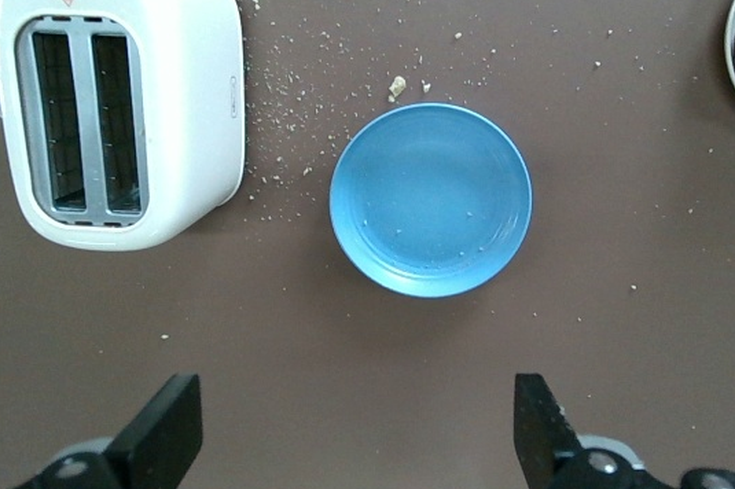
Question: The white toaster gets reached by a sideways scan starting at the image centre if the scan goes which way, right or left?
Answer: left

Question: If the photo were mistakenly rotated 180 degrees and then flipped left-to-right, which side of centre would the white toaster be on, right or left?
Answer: left

